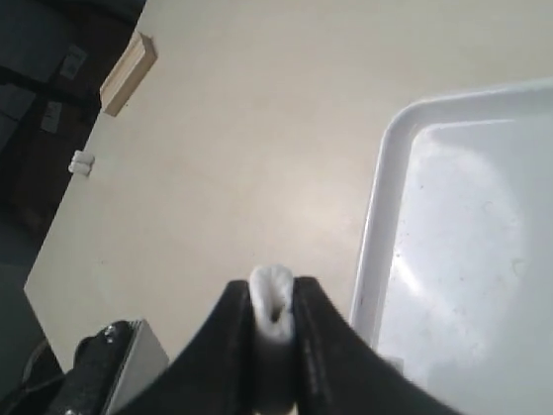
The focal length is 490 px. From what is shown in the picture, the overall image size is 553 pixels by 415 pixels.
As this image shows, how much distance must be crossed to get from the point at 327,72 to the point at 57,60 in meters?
1.421

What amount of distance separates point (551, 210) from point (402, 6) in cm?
18.5

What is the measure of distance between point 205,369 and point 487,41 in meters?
0.288

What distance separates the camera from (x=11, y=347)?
131.0cm

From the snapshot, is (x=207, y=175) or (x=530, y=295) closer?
(x=530, y=295)

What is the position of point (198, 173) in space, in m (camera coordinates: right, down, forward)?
(-0.079, -0.034, 0.493)

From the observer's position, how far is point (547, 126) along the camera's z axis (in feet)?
0.851

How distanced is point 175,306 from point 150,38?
1.273 ft

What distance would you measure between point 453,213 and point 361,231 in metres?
0.065

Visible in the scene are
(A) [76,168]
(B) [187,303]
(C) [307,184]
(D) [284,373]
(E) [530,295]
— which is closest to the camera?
(D) [284,373]

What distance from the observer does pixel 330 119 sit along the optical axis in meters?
0.376

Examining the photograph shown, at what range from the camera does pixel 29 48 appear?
1505mm

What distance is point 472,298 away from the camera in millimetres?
268

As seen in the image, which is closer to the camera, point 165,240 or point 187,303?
point 187,303

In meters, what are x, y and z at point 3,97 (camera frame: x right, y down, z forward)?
(-0.819, -0.330, 1.447)

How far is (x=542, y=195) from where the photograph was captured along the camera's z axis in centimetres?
25.4

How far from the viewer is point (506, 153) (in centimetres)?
27.2

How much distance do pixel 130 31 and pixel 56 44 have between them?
24.9cm

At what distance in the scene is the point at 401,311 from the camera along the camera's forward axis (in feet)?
0.970

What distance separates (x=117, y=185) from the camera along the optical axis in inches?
24.37

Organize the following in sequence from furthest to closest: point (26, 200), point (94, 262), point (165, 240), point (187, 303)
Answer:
point (26, 200), point (94, 262), point (165, 240), point (187, 303)

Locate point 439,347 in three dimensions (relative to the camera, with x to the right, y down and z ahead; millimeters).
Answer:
(89, 76, 275)

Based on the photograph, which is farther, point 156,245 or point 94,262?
point 94,262
